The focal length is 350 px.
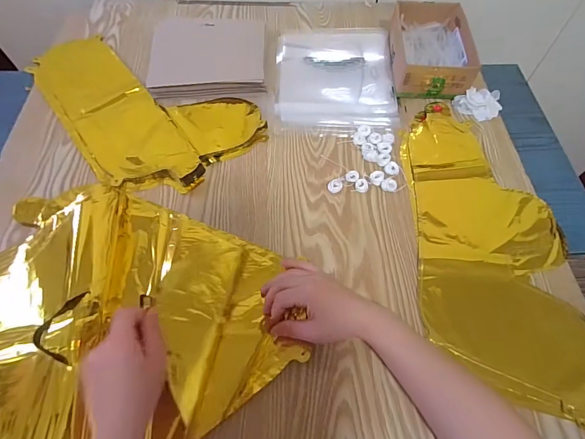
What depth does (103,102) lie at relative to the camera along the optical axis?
23.97 inches

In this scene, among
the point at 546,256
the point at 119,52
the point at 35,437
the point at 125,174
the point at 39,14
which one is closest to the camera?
the point at 35,437

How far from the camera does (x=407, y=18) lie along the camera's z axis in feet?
2.109

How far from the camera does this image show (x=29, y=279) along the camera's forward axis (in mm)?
458

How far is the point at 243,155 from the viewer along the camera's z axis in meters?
0.555

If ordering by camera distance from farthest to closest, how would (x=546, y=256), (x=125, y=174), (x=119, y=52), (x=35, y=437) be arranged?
1. (x=119, y=52)
2. (x=125, y=174)
3. (x=546, y=256)
4. (x=35, y=437)

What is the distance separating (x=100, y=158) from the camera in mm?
556

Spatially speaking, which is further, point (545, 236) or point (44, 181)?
point (44, 181)

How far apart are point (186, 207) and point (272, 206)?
0.124m

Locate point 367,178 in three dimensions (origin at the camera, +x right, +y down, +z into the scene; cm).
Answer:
(11.5, -6.2, 52.4)

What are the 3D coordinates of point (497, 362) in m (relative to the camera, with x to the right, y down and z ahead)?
(0.243, 0.168, 0.416)

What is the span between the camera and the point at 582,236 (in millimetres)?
540

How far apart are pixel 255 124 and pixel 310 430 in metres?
0.423

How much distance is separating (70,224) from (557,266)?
63.8cm

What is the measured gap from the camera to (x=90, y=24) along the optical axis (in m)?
0.708

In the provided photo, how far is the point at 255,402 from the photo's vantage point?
0.403 metres

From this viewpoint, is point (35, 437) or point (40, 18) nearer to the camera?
point (35, 437)

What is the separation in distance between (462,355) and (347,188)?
0.260m

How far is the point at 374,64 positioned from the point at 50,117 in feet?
1.858

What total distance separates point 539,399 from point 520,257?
0.558 feet

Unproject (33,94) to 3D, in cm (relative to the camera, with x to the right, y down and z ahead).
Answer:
(-44.3, -21.6, 62.7)

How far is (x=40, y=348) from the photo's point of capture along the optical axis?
41.2 centimetres
